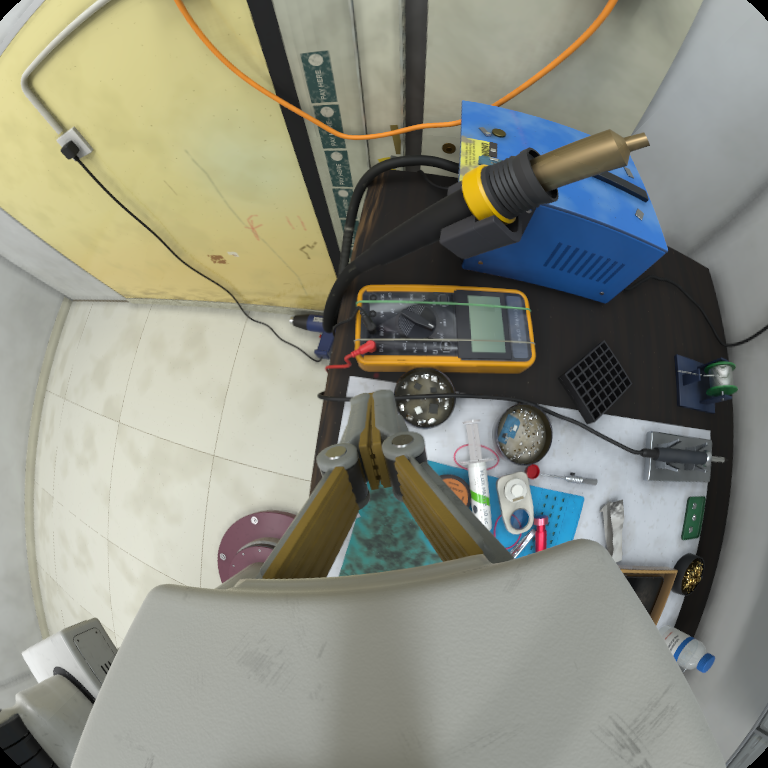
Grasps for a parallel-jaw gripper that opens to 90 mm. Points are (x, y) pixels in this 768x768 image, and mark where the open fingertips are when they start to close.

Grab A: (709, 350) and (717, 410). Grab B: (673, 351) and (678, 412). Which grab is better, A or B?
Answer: A

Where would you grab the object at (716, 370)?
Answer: [[711, 353], [716, 406]]

